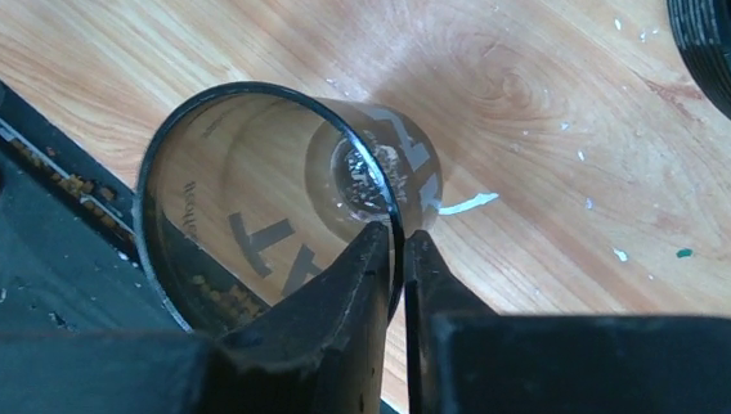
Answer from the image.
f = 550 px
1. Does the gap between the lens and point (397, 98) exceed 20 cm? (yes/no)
Yes.
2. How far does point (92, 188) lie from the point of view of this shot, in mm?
342
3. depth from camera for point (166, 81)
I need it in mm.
283
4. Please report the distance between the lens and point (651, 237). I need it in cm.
22.2
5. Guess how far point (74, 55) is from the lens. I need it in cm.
29.8
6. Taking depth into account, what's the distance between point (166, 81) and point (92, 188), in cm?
10.0
